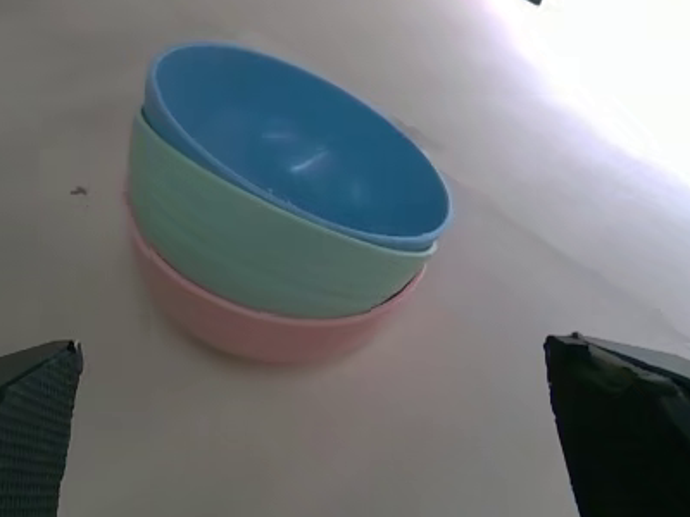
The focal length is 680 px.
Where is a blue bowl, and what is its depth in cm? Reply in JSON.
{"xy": [250, 116], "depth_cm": 32.2}
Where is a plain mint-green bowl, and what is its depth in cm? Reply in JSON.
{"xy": [238, 245], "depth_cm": 24.8}
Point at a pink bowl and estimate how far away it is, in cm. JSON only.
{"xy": [244, 331], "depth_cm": 27.4}
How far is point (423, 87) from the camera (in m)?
0.539
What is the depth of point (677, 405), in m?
0.071
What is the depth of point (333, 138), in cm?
33.3
